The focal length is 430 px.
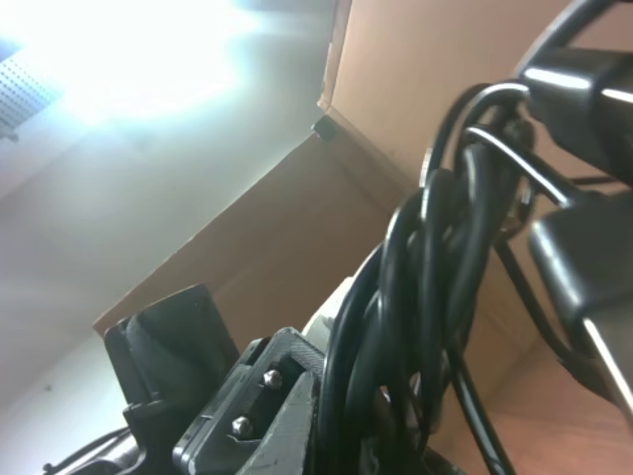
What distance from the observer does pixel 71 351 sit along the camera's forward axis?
223.2 cm

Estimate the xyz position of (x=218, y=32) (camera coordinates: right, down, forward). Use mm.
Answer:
(-576, -1208, 2540)

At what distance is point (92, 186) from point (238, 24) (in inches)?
49.15

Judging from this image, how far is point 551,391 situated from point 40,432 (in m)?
2.372

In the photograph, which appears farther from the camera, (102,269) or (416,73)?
(102,269)

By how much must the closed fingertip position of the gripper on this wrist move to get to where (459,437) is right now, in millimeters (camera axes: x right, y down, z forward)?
(292, 380, 773)

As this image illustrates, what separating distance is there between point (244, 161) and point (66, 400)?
4.994 feet

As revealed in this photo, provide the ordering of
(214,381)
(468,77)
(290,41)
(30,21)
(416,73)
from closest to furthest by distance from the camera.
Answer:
(214,381), (468,77), (416,73), (30,21), (290,41)

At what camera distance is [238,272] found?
1.027 m

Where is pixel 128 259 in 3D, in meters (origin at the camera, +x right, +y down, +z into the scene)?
(-0.994, 0.116, 2.324)

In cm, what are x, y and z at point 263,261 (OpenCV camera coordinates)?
(-12.6, 5.8, 103.2)

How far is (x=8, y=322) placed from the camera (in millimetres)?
2230

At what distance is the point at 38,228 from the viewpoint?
2.305 m

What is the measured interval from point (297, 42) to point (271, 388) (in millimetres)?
2675

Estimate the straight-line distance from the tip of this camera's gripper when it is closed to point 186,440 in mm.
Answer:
99

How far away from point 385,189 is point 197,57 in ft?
6.333

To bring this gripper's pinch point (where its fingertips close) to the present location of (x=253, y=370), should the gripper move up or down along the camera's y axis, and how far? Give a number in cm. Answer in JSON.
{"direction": "down", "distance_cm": 1.9}

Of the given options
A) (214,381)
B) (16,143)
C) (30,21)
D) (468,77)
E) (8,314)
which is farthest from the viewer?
(8,314)

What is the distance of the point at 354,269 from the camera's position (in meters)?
1.015

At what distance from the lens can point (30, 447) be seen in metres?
2.145

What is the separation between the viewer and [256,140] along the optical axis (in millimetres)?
2473

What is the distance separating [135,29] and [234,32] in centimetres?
69.2

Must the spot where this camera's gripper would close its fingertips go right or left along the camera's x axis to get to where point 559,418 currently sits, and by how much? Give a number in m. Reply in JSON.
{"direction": "right", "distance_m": 0.382}

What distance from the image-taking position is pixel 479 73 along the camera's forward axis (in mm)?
652

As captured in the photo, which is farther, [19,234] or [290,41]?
[290,41]

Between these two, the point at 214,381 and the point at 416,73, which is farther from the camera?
the point at 416,73

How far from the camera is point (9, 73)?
1714 mm
